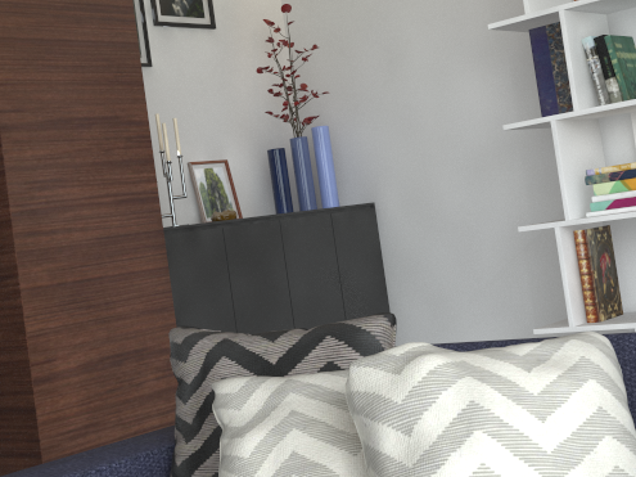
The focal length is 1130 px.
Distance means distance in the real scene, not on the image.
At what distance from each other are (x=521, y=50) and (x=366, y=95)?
0.78 m

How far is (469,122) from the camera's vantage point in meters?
4.38

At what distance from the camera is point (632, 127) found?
3860mm

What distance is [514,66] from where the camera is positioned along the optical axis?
4206 mm

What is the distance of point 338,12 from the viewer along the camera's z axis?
15.7 feet

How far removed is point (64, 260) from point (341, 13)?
5.86 ft

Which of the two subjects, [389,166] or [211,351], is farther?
[389,166]

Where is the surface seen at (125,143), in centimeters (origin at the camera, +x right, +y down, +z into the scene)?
(-63, -31, 379)

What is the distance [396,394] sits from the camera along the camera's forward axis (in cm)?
156

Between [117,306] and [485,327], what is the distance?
58.2 inches

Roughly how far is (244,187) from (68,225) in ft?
4.07

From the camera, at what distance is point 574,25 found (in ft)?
12.3

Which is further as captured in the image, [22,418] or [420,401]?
[22,418]

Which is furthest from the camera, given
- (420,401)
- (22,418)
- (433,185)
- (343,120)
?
(343,120)

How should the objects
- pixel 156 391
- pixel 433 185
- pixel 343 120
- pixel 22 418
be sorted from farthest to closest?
pixel 343 120
pixel 433 185
pixel 156 391
pixel 22 418

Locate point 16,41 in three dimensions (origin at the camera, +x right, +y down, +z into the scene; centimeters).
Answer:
(-91, -60, 353)

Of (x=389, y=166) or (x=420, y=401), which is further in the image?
(x=389, y=166)

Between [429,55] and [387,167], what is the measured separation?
0.51m

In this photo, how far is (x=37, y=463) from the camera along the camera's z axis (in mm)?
3485

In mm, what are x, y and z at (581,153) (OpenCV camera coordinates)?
(912, -293, 3862)

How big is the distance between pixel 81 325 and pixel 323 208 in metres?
1.23

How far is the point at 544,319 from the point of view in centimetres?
424

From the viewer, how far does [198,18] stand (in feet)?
15.2
